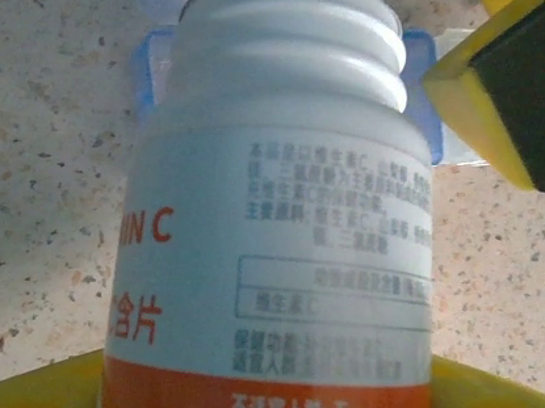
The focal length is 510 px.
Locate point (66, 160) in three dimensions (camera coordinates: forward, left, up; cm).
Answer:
(12.9, 5.3, 1.1)

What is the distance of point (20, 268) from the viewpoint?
0.412 ft

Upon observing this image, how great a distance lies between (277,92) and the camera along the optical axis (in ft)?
0.199

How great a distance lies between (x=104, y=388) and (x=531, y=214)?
0.584 ft

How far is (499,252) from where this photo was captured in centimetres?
19.1

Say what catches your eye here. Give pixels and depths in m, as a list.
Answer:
- bottle [275, 226]: 0.057 m

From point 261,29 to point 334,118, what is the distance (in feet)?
0.051

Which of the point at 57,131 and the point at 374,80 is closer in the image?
the point at 374,80

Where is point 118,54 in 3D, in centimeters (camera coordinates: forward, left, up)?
(13.3, 4.1, 4.0)

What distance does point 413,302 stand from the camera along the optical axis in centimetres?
6.4

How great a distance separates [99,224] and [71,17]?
0.178 ft

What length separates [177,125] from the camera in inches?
2.46

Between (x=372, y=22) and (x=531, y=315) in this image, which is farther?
(x=531, y=315)

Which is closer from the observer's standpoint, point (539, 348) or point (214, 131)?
point (214, 131)

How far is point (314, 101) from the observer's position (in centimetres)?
6.1

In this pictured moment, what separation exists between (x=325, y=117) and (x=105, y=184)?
0.088 metres

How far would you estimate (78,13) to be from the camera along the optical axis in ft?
0.419

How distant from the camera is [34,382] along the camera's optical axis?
0.074m
